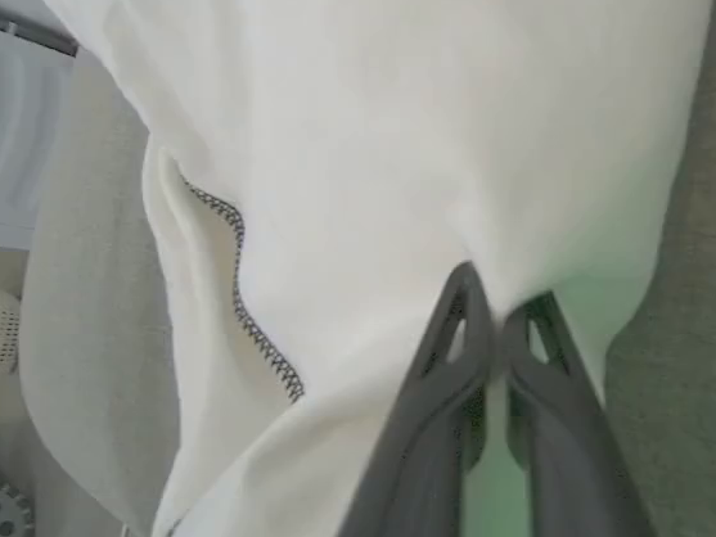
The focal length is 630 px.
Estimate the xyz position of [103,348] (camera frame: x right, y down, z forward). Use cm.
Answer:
(-12.8, 4.0, 36.8)

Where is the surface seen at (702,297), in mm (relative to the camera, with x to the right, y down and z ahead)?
(68, 7, 117)

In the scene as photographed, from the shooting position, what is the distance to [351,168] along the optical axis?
0.135 m

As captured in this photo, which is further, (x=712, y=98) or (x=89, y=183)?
(x=89, y=183)

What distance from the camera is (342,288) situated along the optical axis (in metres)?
0.145

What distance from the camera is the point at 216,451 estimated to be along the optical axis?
0.612 feet

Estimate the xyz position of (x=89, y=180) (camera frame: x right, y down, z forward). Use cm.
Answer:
(-15.9, -5.5, 42.1)

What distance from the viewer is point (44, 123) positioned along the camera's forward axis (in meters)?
1.455

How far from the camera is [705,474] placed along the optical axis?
11.5cm

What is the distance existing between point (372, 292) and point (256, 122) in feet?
0.183

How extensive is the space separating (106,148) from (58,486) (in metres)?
1.114

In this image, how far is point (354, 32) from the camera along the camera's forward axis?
128mm

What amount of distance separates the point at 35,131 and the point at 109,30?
1.436 metres

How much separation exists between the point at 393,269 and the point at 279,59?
5.6 cm

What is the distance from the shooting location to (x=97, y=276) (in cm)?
38.9

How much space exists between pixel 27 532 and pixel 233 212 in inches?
55.23

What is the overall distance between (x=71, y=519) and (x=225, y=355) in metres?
1.242

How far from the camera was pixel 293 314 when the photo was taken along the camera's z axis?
16.0cm

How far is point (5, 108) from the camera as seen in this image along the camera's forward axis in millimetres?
1422
